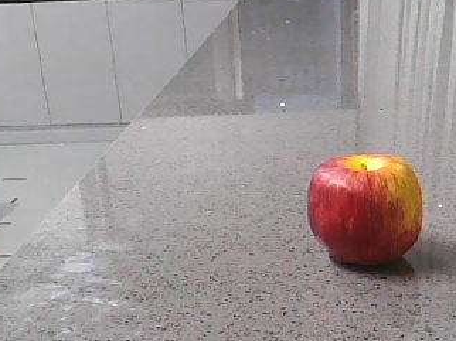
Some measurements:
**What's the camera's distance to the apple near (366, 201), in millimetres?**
Close to 410 millimetres.

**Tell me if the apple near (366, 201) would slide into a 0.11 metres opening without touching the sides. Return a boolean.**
True

